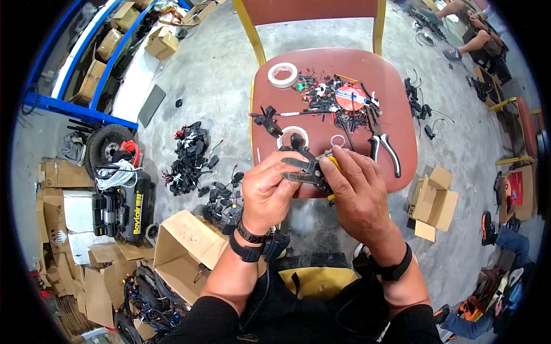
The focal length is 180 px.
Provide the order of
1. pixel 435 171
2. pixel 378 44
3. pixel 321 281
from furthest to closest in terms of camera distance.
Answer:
pixel 435 171 > pixel 321 281 > pixel 378 44

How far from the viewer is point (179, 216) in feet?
2.30

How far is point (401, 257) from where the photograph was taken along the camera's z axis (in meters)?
0.21

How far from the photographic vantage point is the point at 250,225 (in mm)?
255

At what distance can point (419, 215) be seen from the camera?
0.67 meters

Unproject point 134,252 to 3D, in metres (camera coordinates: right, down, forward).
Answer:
(-0.998, 0.531, 0.810)

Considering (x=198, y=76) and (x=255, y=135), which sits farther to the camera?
(x=198, y=76)

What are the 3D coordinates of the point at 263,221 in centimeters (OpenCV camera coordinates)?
(-2.3, 6.6, 24.3)

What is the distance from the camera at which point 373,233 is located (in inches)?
8.41

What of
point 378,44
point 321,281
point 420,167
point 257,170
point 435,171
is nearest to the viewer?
point 257,170

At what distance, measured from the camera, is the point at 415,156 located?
0.31 meters

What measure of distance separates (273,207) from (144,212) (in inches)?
45.63

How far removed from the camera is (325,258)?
2.293ft

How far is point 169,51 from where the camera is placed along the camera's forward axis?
3.490 feet

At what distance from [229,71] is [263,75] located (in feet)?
2.35

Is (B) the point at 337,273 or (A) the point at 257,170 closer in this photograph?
(A) the point at 257,170

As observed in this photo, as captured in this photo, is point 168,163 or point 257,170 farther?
point 168,163

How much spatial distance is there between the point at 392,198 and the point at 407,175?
1.673ft

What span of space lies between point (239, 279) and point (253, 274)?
28 mm

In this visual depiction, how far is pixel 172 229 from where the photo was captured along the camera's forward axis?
0.63 meters

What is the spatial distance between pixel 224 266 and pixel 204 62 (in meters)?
1.29

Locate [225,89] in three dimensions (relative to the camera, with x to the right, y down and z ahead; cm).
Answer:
(-32.6, -51.0, 93.3)

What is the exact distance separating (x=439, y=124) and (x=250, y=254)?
3.593 ft
